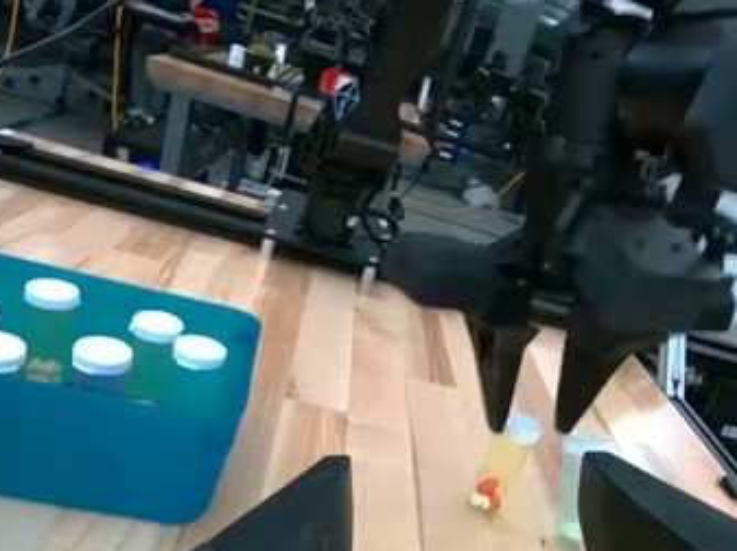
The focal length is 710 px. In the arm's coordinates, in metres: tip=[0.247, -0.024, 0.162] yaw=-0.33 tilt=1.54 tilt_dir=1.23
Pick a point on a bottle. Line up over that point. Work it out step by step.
Bottle: pixel (101, 355)
Spot straight below the gripper: below the image
Error right in the image ≈ -0.131 m
Error up in the image ≈ 0.219 m
Image right, in the arm's axes = (cos(yaw), sin(yaw)) = (cos(-0.33), sin(-0.33)) = (0.946, -0.324)
Image up, in the arm's axes = (-sin(yaw), cos(yaw)) = (0.324, 0.946)
Move = error right · image right + error up · image up = -0.131 · (0.946, -0.324) + 0.219 · (0.324, 0.946) = (-0.053, 0.250) m
New position = tip + move = (0.247, -0.024) + (-0.053, 0.250) = (0.194, 0.226) m
Distance to move = √((-0.053)² + 0.250²) = 0.256 m
Lined up to begin with (within 0.02 m)? 0.256 ≥ 0.02, so no
